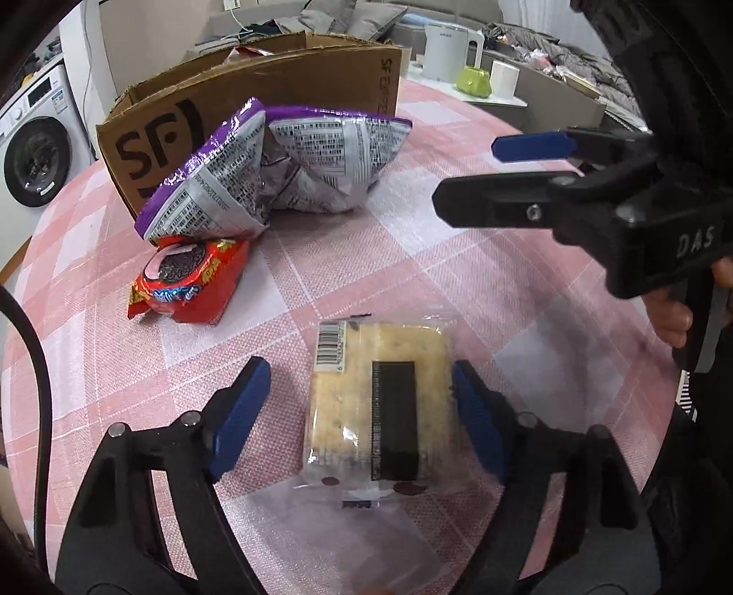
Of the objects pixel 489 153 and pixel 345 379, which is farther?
pixel 489 153

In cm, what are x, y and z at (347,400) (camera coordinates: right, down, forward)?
(-0.6, 5.2, 12.4)

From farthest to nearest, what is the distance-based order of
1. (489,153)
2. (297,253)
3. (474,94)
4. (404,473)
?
(474,94) → (489,153) → (297,253) → (404,473)

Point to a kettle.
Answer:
(446,51)

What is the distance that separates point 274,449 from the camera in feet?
0.431

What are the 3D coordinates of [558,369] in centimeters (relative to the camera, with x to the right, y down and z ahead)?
(14.4, 5.9, 16.2)

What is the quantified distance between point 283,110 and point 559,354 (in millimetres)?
260

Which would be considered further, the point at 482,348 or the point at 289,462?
the point at 482,348

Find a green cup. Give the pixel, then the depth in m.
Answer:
[475,79], 0.772 m

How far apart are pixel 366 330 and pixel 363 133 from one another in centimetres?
13.4

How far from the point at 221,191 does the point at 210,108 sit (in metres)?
0.068

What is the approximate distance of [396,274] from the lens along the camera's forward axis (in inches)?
8.15

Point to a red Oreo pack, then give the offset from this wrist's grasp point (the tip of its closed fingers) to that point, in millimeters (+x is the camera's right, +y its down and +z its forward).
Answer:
(188, 286), offset (-100, -35, 11)

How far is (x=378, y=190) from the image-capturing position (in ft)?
0.854

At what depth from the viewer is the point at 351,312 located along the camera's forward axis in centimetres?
18.5

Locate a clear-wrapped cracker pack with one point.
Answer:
[380,403]

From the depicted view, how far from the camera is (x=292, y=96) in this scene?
0.171 metres

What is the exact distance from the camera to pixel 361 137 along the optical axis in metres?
0.177

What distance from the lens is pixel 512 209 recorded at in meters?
0.096

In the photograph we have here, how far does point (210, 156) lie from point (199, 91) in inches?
2.20

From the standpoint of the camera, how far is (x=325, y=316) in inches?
7.12
